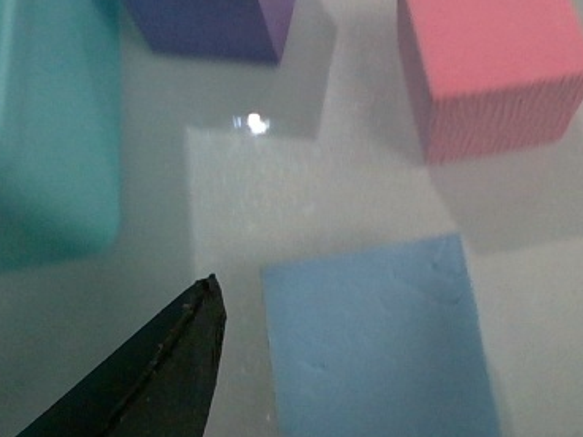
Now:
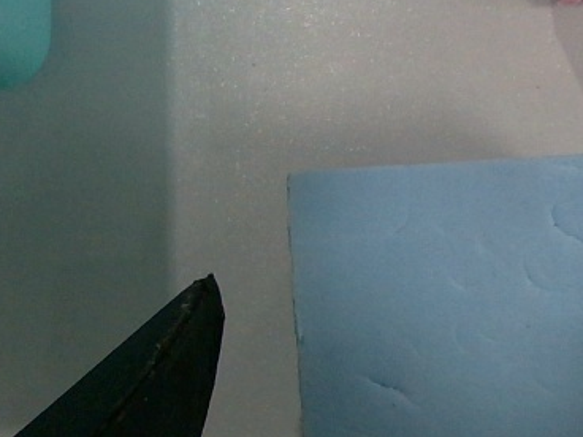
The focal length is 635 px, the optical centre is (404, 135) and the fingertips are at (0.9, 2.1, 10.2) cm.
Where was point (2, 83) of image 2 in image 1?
[92, 248]
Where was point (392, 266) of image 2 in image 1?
[314, 307]
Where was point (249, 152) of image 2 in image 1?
[242, 277]
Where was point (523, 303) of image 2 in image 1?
[380, 317]
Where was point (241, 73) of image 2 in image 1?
[236, 229]
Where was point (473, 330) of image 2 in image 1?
[355, 333]
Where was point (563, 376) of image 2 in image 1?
[401, 350]
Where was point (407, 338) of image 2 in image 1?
[323, 340]
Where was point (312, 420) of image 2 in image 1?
[279, 384]
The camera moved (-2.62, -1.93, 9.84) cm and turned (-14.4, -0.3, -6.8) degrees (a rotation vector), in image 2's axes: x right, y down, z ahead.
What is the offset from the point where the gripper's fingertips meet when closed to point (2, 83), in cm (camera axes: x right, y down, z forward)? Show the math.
Same point in image 1: (92, 248)
Lens distortion: small
Corrected for the turn = (92, 248) rotated by (14.4, 0.3, 6.8) degrees = (96, 50)
Parallax in x = 96 - 2 = 94 px
Pixels from centre = 96 - 404 = -308 px
Depth = (focal length · move right - pixels from centre · move ahead) / parallax = (635 · (-2.62) - (-308) · 9.84) / 94 = (-1663.7 - (-3030.72)) / 94 = 1367.02 / 94 = 14.5 cm
Right of the camera ≈ -9.3 cm
Down from the camera ≈ -1.2 cm
Offset = (right, down, depth) - fingertips = (-9.3, -1.2, 14.5) - (0.9, 2.1, 10.2) = (-10.2, -3.3, 4.3) cm
Between the fingers? no
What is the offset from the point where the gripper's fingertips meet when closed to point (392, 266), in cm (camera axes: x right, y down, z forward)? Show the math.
Same point in image 1: (314, 307)
Lens distortion: small
Corrected for the turn = (314, 307) rotated by (14.4, 0.3, 6.8) degrees = (311, 133)
Parallax in y = 133 - 266 = -133 px
Pixels from centre = 133 - 135 = -2 px
Depth = (focal length · move down - pixels from centre · move ahead) / parallax = (635 · (-1.93) - (-2) · 9.84) / (-133) = (-1225.55 - (-19.68)) / (-133) = -1205.87 / (-133) = 9.1 cm
Right of the camera = (x - centre x) · depth / focal length = (392 - 404) · 9.1 / 635 = -0.2 cm
Down from the camera = (y - centre y) · depth / focal length = (266 - 135) · 9.1 / 635 = 1.9 cm
Offset = (right, down, depth) - fingertips = (-0.2, 1.9, 9.1) - (0.9, 2.1, 10.2) = (-1.1, -0.2, -1.1) cm
Between the fingers? yes
